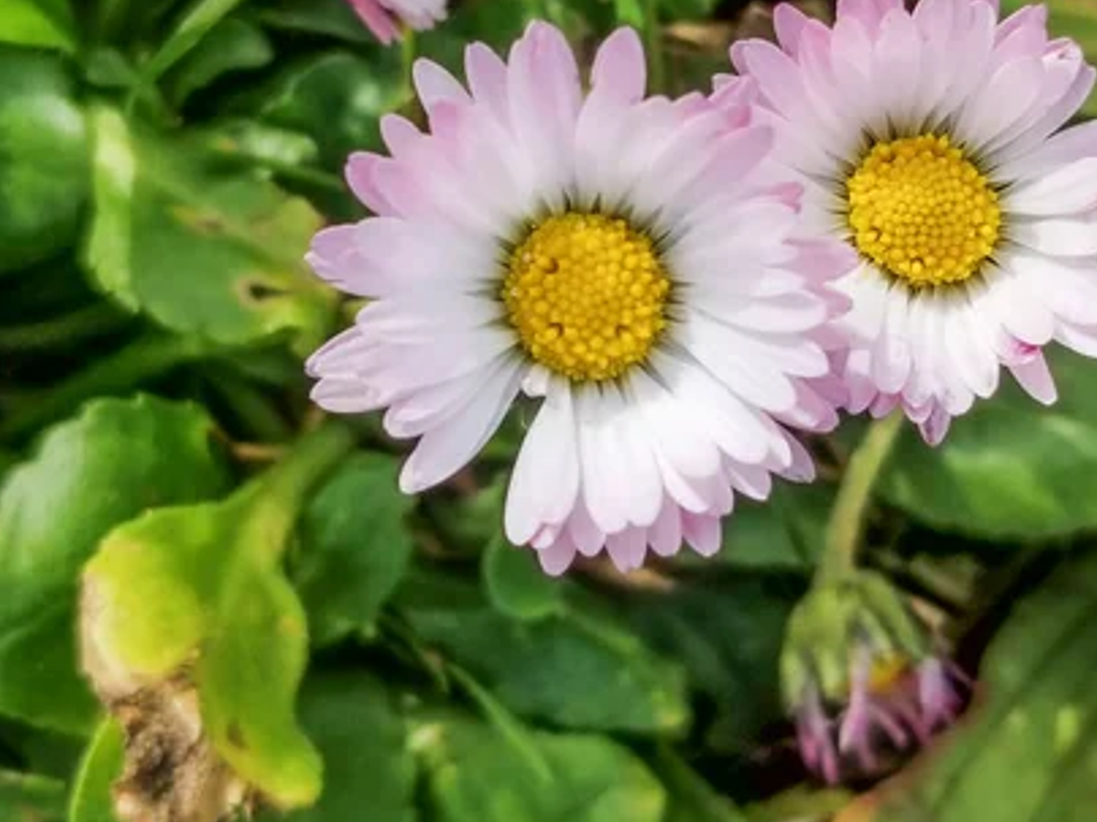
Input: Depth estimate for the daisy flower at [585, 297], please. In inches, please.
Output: 5
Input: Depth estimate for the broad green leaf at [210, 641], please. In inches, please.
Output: 5
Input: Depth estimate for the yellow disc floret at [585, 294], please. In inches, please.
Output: 5
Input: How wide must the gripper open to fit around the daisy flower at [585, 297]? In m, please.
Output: 0.02
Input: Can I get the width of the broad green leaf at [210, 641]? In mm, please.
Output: 10
